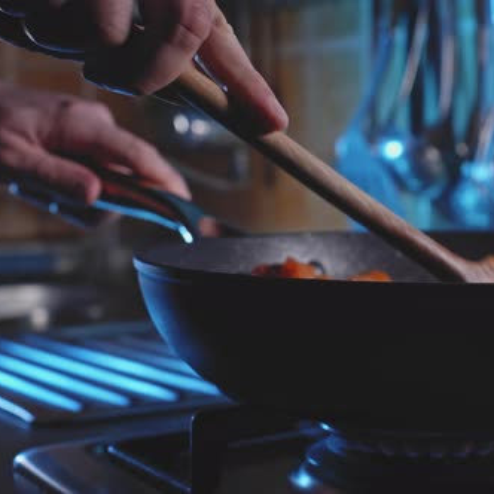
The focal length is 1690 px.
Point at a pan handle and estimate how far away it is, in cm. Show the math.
Position in the image: (128, 204)
Opposite edges: (9, 186), (244, 231)
Size in the image = √((244 − 9)² + (231 − 186)²) = 239 px
True size ≈ 13.4 cm
Depth = focal length × true size / size in the image = 1690 × 13.4 / 239 = 94.8 cm
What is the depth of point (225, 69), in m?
0.678
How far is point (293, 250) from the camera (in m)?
0.906
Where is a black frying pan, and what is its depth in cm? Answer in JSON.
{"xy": [463, 331], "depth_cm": 63.5}
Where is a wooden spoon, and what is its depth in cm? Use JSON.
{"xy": [348, 191], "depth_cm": 72.5}
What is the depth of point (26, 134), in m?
0.977
